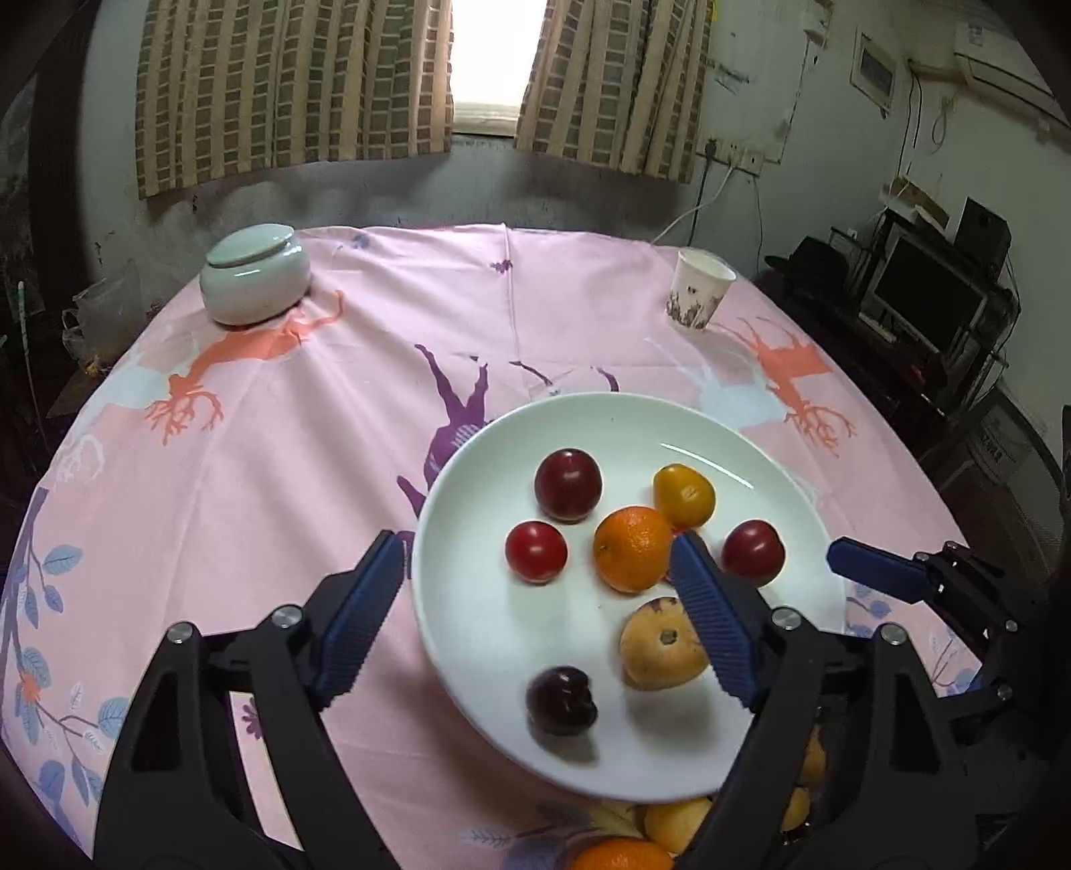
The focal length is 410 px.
Would it be correct to say the dark fruit at [567, 478] sits farther from the lens than the paper cup?
Answer:
no
Is it false that the paper cup sits left of the photo's centre?
Answer:
yes
Towing the dark fruit at [567, 478] and the paper cup away from the lens together, is the paper cup the trailing one?
Answer:
no
Is a rightward sweep from the image centre the one that risks meeting the paper cup?
Answer:
yes
